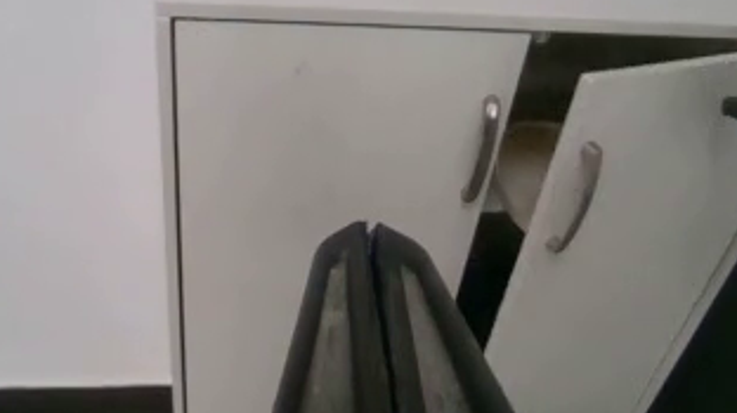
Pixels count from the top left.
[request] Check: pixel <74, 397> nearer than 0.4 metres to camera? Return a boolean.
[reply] false
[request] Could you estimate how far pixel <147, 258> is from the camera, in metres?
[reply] 0.841
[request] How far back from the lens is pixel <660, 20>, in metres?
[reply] 0.502
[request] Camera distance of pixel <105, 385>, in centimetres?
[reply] 94.6
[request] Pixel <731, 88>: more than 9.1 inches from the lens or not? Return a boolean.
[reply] true
